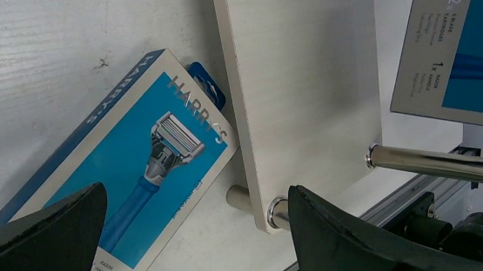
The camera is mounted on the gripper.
Relative to my fingertips, how far to the side is the chrome leg?
8.8 inches right
Distance from the jaw tips to the chrome leg along the approach axis?
5.1 inches
